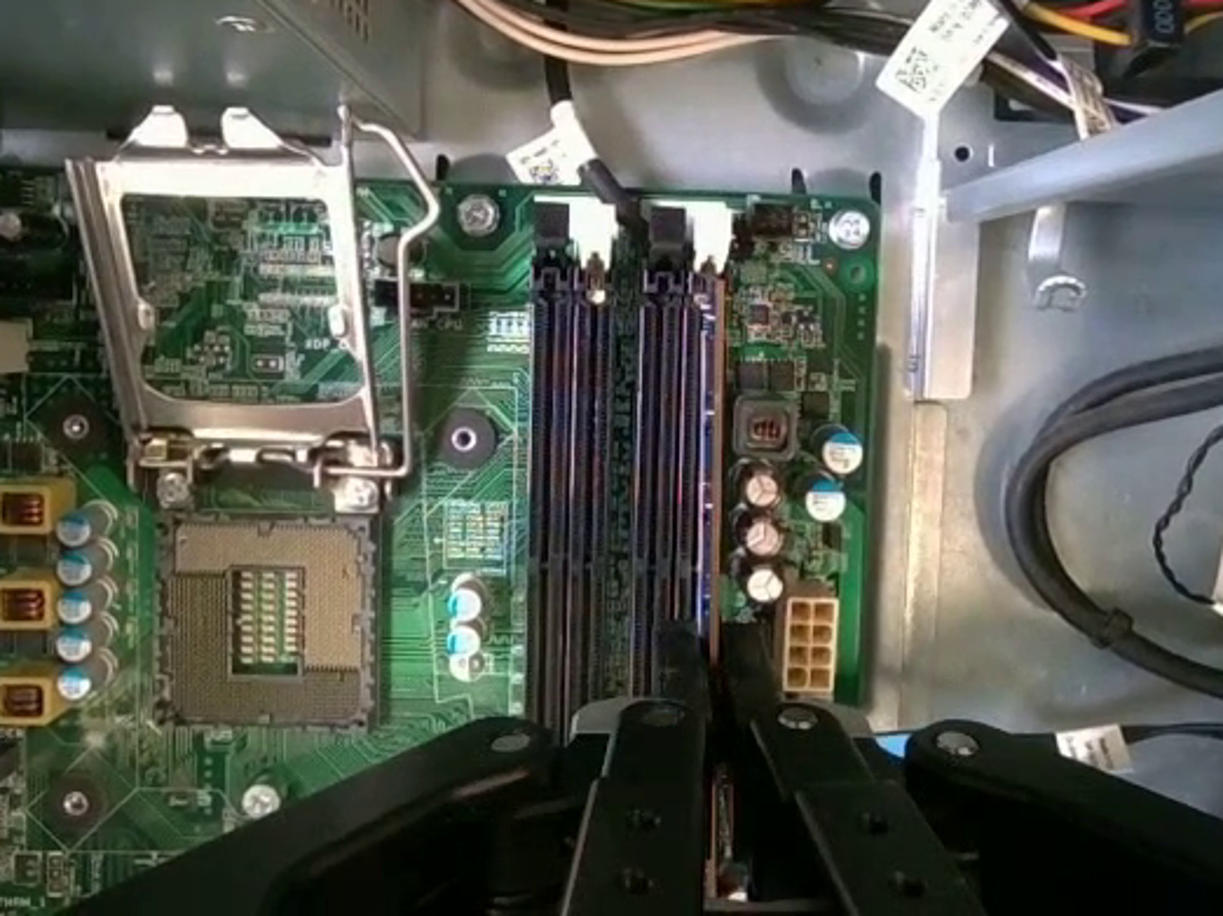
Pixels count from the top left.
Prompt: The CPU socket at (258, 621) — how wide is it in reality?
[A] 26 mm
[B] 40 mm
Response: [B]

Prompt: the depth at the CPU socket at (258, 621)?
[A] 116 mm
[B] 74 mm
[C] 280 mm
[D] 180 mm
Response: [D]

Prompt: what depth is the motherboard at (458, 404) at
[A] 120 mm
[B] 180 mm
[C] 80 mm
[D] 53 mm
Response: [B]

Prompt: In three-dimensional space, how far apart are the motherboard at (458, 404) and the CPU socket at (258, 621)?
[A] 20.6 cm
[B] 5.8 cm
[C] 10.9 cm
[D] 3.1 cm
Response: [B]

